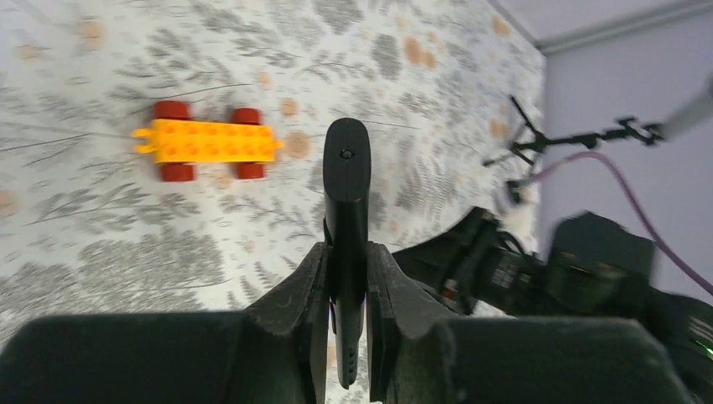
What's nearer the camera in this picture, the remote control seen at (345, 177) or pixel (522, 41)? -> the remote control seen at (345, 177)
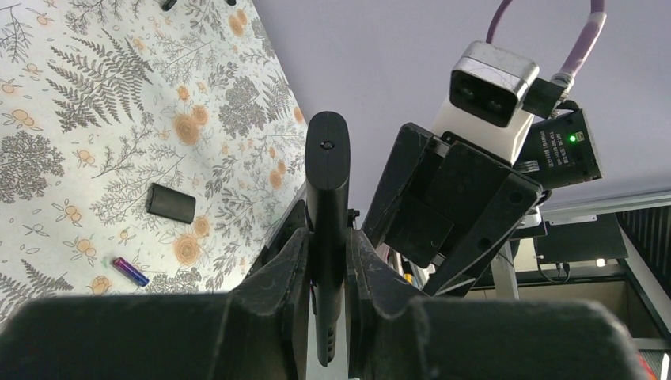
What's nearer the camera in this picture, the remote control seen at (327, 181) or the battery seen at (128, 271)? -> the remote control
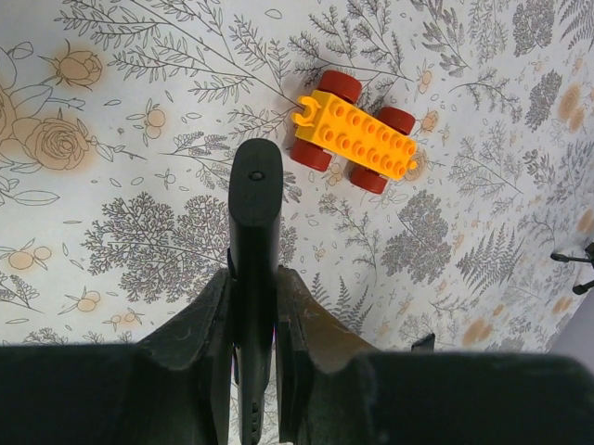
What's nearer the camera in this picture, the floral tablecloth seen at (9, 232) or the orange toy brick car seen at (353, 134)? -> the floral tablecloth
